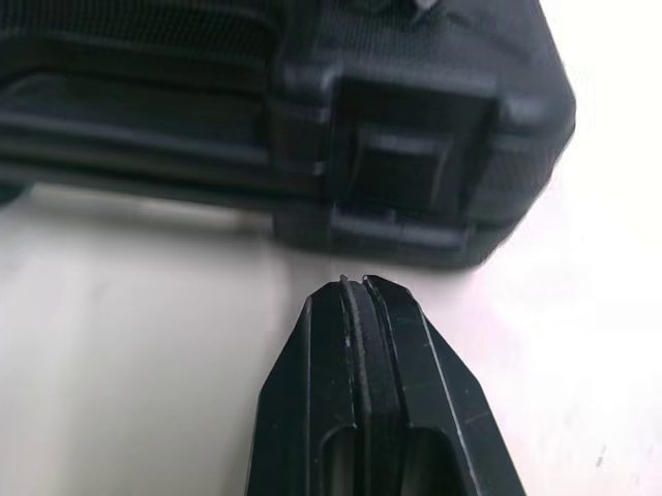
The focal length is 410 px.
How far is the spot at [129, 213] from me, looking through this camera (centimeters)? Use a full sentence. The spot at [129, 213] has a depth from the camera of 11.4 centimeters.
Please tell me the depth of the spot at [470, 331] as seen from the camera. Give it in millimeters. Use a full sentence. The z-distance from the camera to the spot at [470, 331] is 110 millimeters.
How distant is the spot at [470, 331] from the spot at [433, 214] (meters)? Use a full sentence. In the real scene, the spot at [433, 214] and the spot at [470, 331] are separated by 0.037 meters, point to point.
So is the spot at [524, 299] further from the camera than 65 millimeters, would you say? yes
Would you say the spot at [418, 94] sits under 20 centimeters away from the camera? yes
